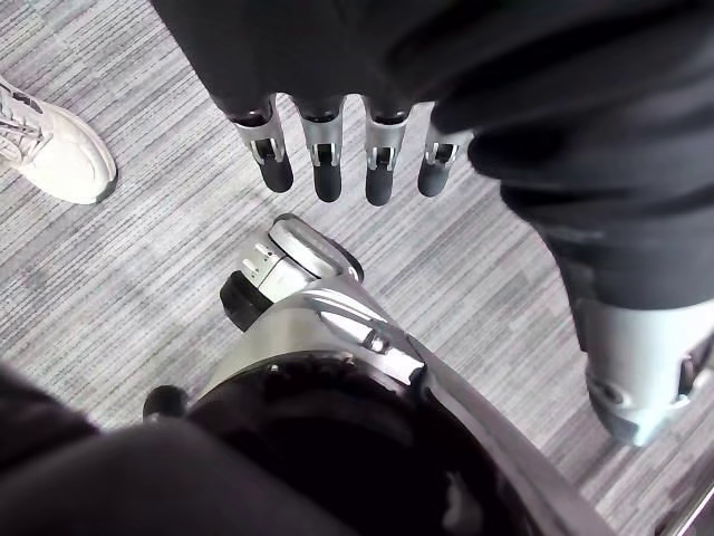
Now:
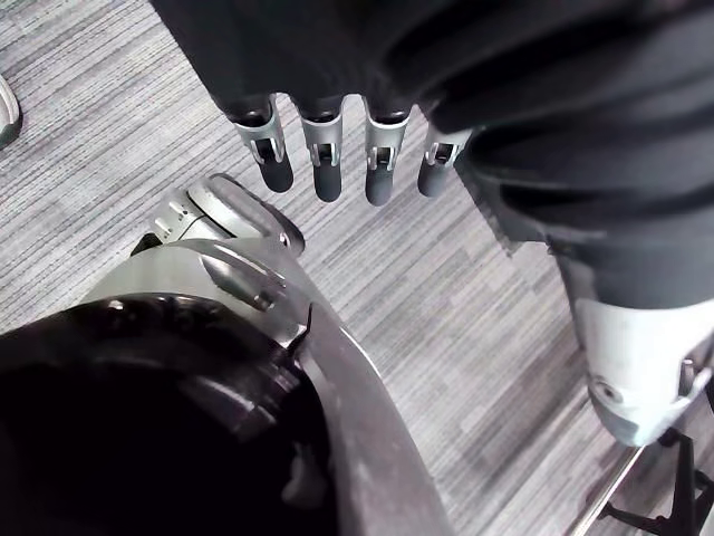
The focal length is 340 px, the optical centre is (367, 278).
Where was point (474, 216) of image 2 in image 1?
[532, 240]
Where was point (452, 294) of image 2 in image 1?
[510, 319]
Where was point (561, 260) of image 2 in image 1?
on the gripper
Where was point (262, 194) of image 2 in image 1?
[325, 230]
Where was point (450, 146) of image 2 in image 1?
on the gripper
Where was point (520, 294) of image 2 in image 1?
hidden
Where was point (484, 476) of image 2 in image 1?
hidden
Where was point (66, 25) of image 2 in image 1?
[152, 86]
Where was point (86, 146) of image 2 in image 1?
[172, 196]
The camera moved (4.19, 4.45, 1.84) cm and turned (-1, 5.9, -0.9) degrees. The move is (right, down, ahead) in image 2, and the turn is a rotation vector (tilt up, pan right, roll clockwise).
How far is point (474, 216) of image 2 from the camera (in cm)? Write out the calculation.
Same point in image 1: (532, 240)
Lens distortion: small
Corrected for the turn = (532, 240) rotated by (1, -5.9, 0.9) degrees = (492, 238)
Shift in y = 238 - 216 = 22 px
Pixels from centre = 238 - 278 = -40 px
Depth = (focal length * move down - pixels from centre * move ahead) / shift = (340 * 4.45 - (-40) * 1.84) / 22 = (1513 - (-73.6)) / 22 = 1586.6 / 22 = 72.1 cm
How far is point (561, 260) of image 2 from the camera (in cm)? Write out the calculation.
Same point in image 1: it moves with the camera, so can't triangulate
Depth by eye ≈ 8.0 cm
